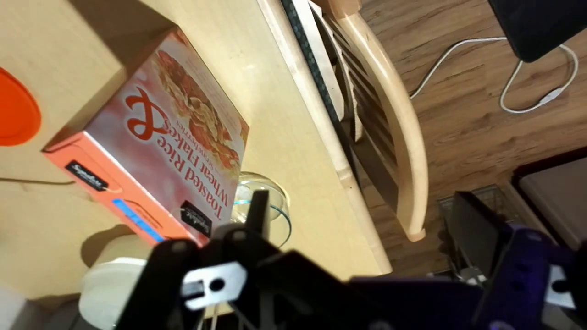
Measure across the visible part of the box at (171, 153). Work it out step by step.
Physical size ≈ 18.2 cm
Edge pixels: (114, 94), (230, 214)
Size in pixels = sqrt((230 - 114)^2 + (214 - 94)^2) = 167 px
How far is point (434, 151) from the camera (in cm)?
182.6
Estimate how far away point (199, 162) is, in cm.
38.5
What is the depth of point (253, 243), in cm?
11.1
